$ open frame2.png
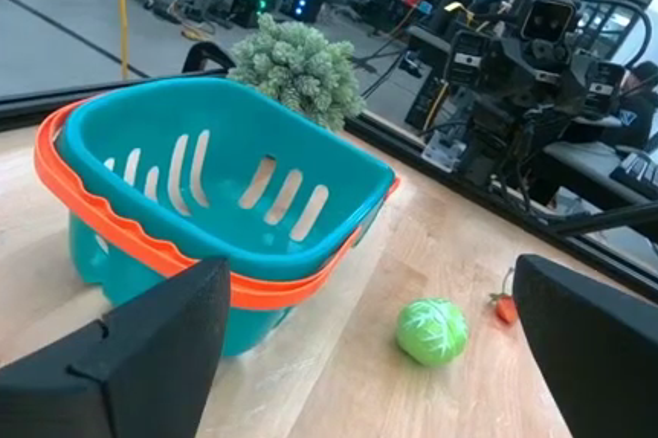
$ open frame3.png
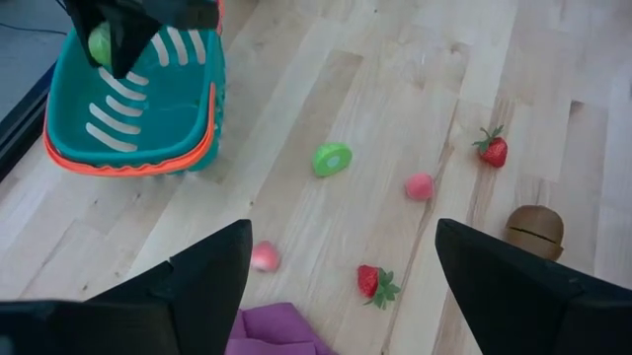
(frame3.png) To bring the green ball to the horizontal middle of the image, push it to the right.
